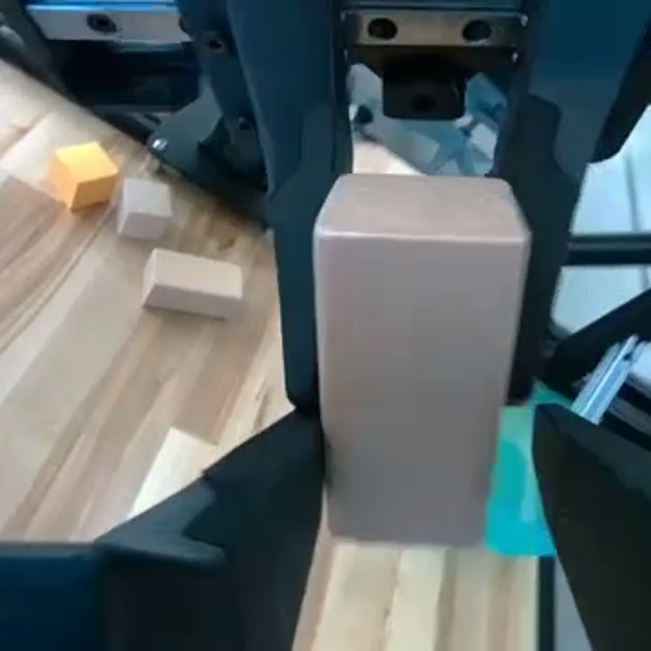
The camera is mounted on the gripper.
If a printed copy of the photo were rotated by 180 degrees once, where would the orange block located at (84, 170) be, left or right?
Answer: right
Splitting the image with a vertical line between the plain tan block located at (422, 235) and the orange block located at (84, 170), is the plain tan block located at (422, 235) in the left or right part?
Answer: right
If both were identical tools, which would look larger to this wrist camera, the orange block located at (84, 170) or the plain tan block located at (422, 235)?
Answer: the plain tan block
